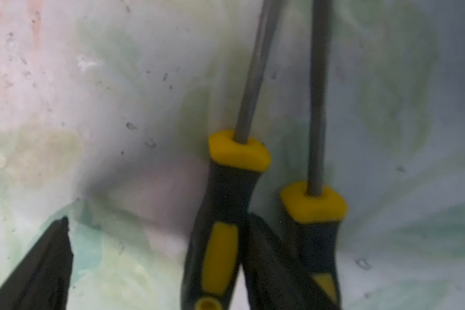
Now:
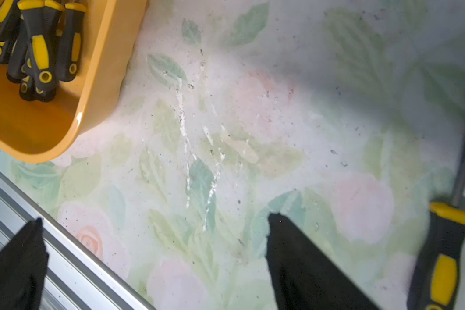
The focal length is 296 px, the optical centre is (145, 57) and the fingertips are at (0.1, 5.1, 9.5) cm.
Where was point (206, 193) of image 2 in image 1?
out of view
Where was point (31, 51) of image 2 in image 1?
out of view
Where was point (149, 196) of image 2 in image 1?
out of view
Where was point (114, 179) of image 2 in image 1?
out of view
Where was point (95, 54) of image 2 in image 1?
out of view
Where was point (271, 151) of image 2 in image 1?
[24, 142]
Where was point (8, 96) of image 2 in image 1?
out of view
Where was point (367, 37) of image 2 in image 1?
out of view
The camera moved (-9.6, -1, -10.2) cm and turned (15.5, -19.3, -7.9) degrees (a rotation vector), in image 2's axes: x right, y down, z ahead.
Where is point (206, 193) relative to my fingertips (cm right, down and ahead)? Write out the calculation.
Match in image 1: out of view, so can't triangulate
Depth by eye ≈ 21.5 cm
Right of the camera ≈ 4.5 cm
Down from the camera ≈ 9.2 cm
Offset = (right, down, depth) − fingertips = (4.5, 9.2, 21.5) − (0.1, 5.1, 9.5) = (4.4, 4.1, 12.0) cm
Between the fingers? no
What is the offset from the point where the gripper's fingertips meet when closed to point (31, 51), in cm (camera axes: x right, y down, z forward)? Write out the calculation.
Match in image 1: out of view, so can't triangulate
Depth by eye ≈ 23.9 cm
Right of the camera = (x − centre x) × depth ÷ focal length = (31 − 145) × 23.9 ÷ 296 = -9.2 cm
Down from the camera = (y − centre y) × depth ÷ focal length = (51 − 57) × 23.9 ÷ 296 = -0.5 cm
Offset = (right, down, depth) − fingertips = (-9.2, -0.5, 23.9) − (0.1, 5.1, 9.5) = (-9.3, -5.6, 14.4) cm
Between the fingers? no
